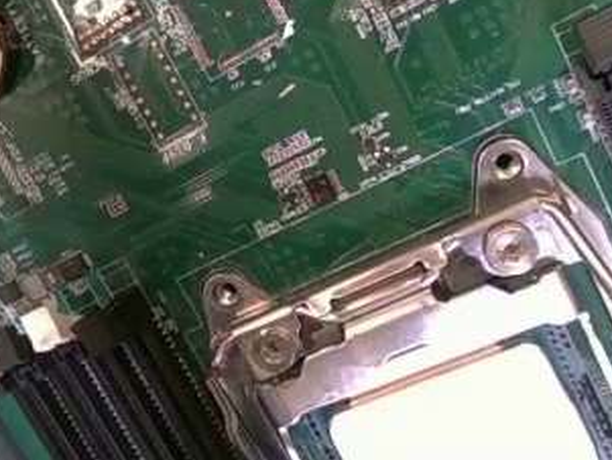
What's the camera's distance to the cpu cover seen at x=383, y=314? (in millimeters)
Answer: 148
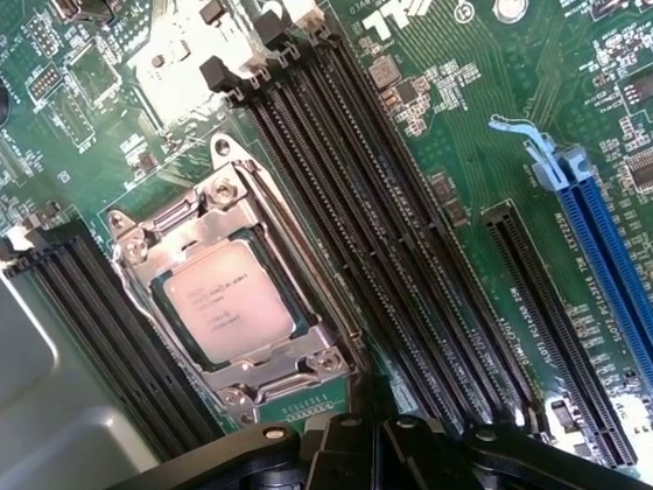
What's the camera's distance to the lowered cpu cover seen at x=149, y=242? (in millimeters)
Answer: 168
